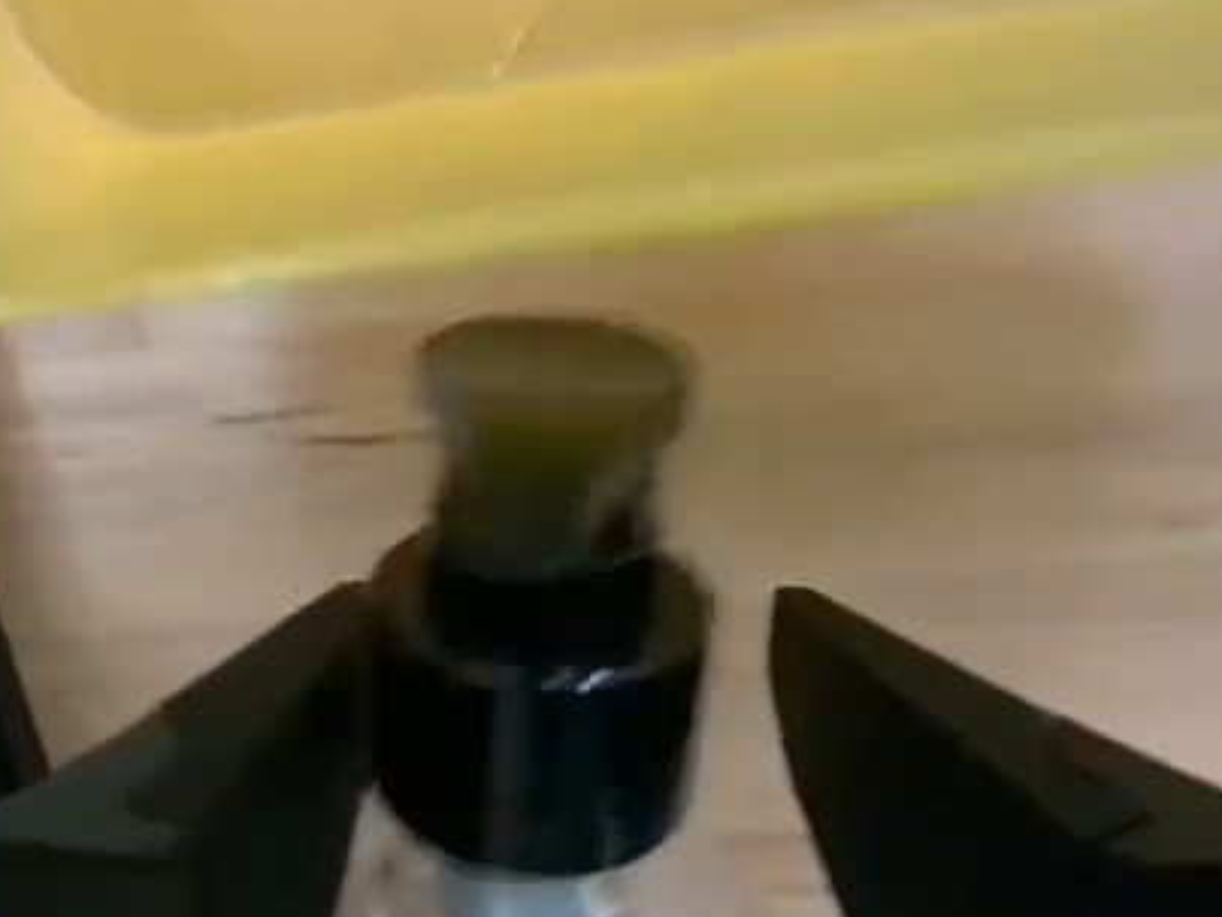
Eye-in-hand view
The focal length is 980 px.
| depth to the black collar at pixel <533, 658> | 8.1 centimetres. |
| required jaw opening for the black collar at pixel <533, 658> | 2.9 centimetres. |
